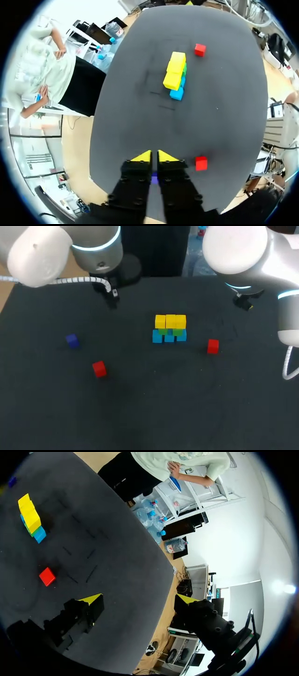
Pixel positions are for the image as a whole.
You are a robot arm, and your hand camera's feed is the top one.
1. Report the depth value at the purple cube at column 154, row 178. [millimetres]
Approx. 249 mm.
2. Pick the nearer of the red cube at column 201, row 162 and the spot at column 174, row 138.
The red cube at column 201, row 162.
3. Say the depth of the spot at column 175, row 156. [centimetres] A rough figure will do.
Approx. 27 cm.
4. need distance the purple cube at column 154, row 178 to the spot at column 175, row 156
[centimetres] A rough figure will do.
Approx. 9 cm.
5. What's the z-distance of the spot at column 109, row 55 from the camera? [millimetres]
Approx. 938 mm.
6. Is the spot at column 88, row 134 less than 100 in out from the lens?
Yep.
